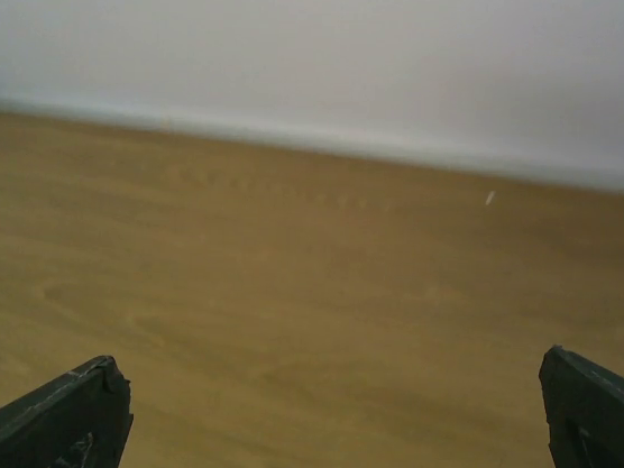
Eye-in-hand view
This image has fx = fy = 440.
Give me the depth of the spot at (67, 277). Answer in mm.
440 mm
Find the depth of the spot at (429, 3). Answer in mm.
337 mm
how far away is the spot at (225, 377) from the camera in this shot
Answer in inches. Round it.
14 in
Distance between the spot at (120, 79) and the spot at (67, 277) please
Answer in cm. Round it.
25 cm
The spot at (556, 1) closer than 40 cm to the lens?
Yes
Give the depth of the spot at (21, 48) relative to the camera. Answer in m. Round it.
0.56 m
